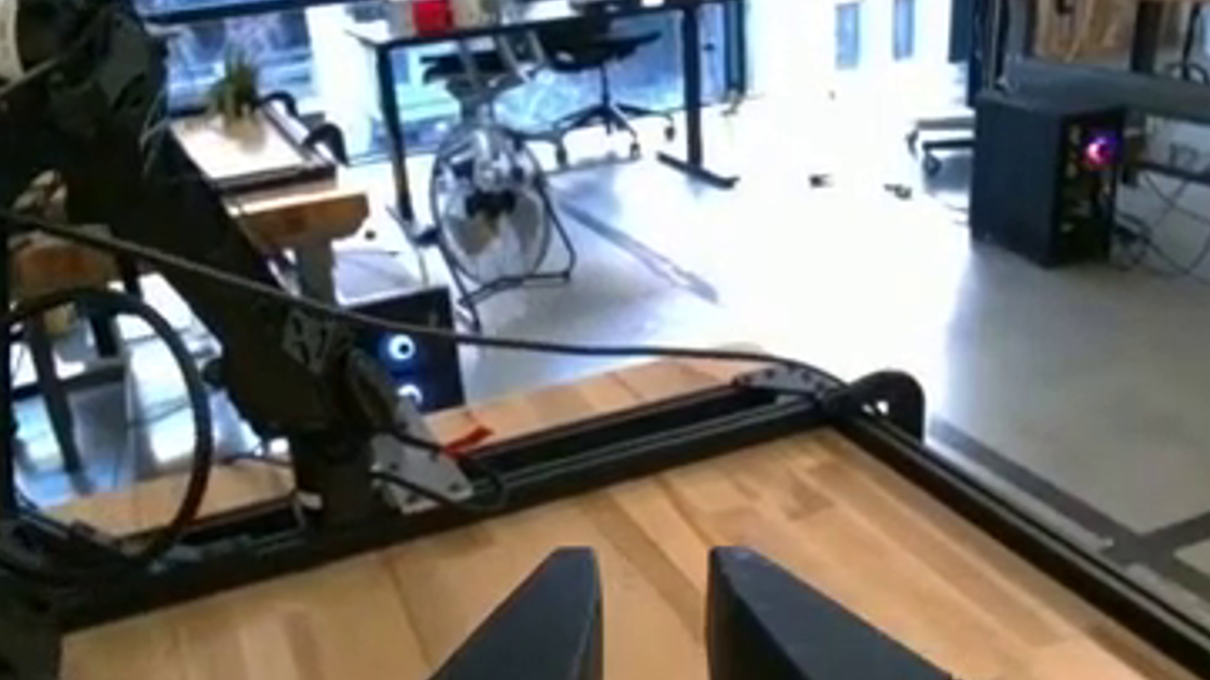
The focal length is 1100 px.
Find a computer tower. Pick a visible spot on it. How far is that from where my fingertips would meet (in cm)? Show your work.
Where the fingertips would meet: pixel (673, 601), depth ≈ 10.9 cm
Computer tower: pixel (1047, 139), depth ≈ 331.6 cm
Ahead = object depth − fingertip depth = 331.6 − 10.9 = 320.7 cm
Right of the fingertips ≈ 145.4 cm
Down from the fingertips ≈ -86.0 cm
Distance = √(ahead² + right² + down²) = √(320.7² + 145.4² + (-86.0)²) = 362.5 cm
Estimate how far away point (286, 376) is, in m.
0.645
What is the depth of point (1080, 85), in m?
3.430
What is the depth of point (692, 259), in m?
3.801
